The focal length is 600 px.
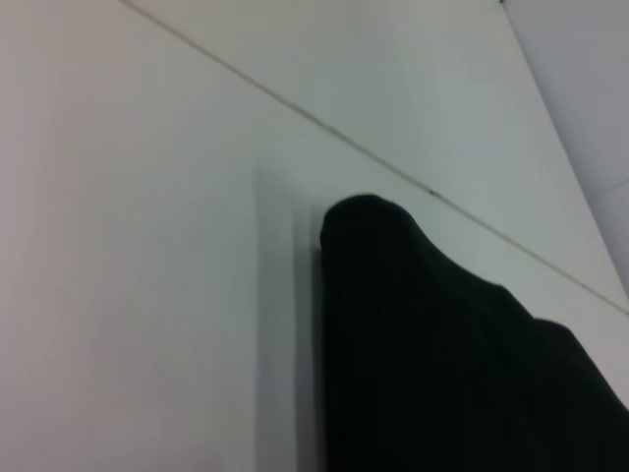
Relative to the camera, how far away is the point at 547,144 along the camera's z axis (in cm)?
77.4

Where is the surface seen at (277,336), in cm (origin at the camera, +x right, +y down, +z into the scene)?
(-1.2, 3.8, 23.6)

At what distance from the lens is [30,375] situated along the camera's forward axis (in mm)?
158

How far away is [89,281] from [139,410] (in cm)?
4.2

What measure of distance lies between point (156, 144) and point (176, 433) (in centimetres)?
11.0

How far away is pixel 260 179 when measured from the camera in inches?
10.81

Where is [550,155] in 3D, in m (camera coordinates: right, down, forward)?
(0.306, -0.106, 0.760)

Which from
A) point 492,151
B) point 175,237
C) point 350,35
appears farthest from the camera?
point 492,151

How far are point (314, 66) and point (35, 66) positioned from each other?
195 mm

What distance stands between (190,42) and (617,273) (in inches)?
27.29

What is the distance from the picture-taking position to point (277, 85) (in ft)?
1.062

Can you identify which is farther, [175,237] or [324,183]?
[324,183]

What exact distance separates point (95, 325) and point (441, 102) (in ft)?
1.367

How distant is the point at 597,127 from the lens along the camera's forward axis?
0.845 m

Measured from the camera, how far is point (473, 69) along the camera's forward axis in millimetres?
656

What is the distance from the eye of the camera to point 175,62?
26.5 cm

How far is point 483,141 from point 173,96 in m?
0.387

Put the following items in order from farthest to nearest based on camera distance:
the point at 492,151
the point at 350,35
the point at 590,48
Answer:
the point at 590,48, the point at 492,151, the point at 350,35

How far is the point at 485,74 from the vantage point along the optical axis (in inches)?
26.98

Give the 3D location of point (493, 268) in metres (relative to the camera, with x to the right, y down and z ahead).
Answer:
(0.139, 0.022, 0.447)

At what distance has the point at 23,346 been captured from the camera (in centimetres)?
16.0

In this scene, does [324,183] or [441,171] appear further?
[441,171]
